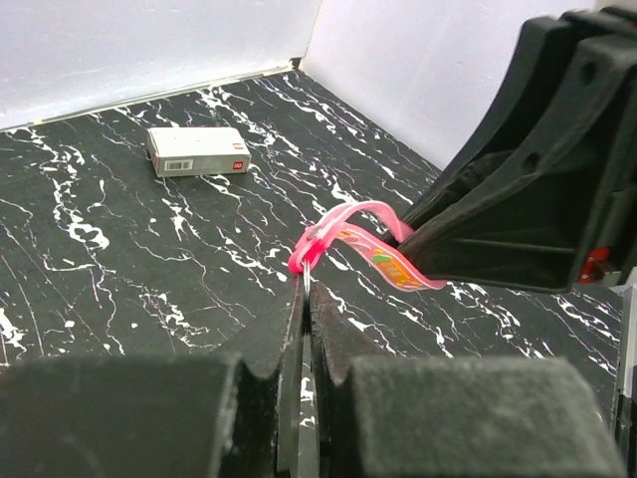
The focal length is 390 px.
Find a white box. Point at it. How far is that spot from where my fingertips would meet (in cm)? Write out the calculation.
Where the fingertips would meet: pixel (306, 291), depth ≈ 14.9 cm
White box: pixel (182, 151), depth ≈ 45.2 cm
Forward = object depth − fingertip depth = 45.2 − 14.9 = 30.3 cm
Right of the fingertips ≈ -14.8 cm
Down from the fingertips ≈ -12.3 cm
Total distance = √(forward² + right² + down²) = √(30.3² + (-14.8)² + (-12.3)²) = 35.9 cm
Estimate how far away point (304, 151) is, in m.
0.595
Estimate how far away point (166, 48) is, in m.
0.564
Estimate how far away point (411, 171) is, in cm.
66.0
